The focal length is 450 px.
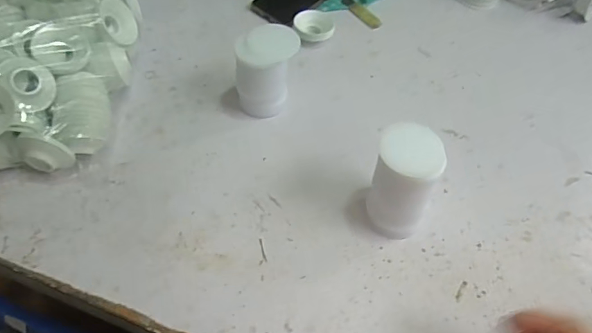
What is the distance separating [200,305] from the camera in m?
0.41

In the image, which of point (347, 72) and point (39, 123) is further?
point (347, 72)

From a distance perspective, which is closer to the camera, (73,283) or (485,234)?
(73,283)

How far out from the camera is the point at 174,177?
0.49 m

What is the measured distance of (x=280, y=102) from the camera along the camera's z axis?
1.813ft

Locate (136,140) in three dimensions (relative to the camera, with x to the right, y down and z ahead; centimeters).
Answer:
(-18.7, -3.0, 52.2)

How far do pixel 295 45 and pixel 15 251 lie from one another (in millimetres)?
356

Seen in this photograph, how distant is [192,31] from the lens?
644mm

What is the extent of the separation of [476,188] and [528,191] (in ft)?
0.20

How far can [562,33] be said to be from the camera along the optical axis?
0.70m

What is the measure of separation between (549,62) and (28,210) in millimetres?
693

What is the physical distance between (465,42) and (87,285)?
23.02 inches

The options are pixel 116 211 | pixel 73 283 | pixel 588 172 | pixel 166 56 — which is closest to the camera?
pixel 73 283

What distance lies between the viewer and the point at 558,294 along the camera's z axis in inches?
17.09

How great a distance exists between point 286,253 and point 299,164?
113 mm

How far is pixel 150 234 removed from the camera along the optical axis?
451 mm

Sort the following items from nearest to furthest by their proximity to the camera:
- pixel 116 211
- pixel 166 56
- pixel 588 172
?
pixel 116 211, pixel 588 172, pixel 166 56

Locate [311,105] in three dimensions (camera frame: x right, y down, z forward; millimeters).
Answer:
(19, -77, 564)

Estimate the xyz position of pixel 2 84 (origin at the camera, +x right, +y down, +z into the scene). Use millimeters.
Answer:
(-290, -81, 440)

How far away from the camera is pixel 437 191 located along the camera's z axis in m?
0.50

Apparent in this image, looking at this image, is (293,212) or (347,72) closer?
(293,212)

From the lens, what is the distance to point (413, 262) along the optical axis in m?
0.45

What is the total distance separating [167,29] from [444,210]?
1.497 ft
